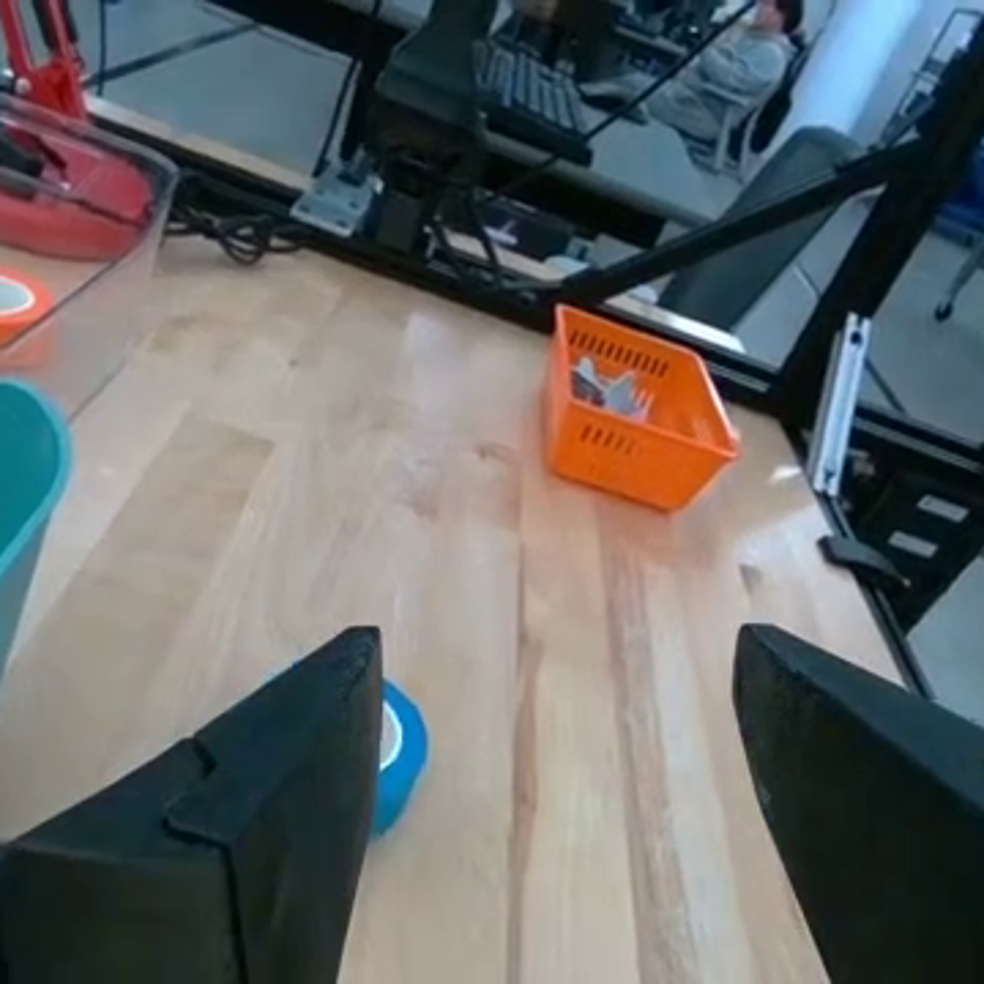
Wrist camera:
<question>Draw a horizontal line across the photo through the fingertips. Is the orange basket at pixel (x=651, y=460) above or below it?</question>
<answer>above</answer>
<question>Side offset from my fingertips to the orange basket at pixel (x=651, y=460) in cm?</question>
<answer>right: 9.3 cm</answer>
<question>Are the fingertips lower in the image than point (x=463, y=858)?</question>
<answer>no</answer>
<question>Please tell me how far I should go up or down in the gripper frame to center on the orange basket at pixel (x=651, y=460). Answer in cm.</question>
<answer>down: 10.1 cm</answer>
